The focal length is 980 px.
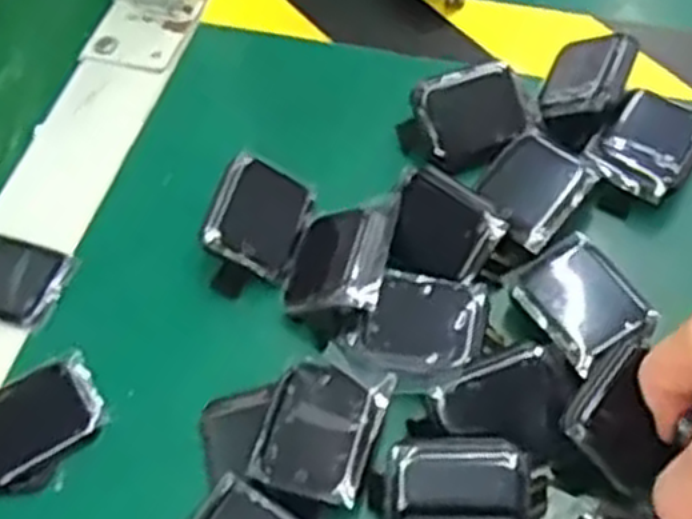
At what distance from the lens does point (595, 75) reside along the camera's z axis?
37.2cm

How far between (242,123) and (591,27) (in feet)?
0.507

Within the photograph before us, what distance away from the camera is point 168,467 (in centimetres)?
32.6

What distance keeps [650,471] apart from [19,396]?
20.9 cm

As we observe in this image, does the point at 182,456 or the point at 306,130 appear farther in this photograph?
the point at 306,130

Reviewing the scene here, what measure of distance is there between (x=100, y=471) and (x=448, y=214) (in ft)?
0.477

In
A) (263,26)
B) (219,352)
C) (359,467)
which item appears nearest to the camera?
(359,467)

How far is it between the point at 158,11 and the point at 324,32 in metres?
0.076

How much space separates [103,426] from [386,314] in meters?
0.102

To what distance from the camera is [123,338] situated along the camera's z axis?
0.352 m

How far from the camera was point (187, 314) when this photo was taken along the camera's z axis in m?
0.356

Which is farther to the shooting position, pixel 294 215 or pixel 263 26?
pixel 263 26

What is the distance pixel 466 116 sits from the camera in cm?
37.4

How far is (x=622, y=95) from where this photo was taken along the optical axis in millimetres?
362

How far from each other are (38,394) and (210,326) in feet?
0.204

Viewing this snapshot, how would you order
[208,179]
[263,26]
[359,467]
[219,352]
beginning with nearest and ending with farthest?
[359,467] < [219,352] < [208,179] < [263,26]

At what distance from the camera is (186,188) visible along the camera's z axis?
38.8 centimetres

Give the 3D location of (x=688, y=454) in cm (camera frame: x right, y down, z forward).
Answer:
(9.1, 5.2, 26.1)

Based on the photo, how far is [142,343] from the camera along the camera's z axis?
0.350m

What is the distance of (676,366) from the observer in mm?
277

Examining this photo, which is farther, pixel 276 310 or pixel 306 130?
pixel 306 130

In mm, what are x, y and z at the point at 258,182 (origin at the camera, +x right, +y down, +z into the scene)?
(-33, -29, 363)

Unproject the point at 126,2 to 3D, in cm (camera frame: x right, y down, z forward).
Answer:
(-9.9, -11.6, 43.7)
